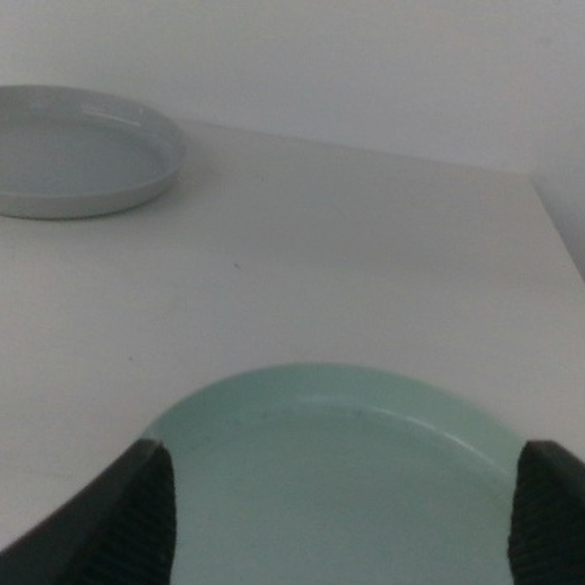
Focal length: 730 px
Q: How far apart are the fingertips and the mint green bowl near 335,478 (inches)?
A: It's 7.7 in.
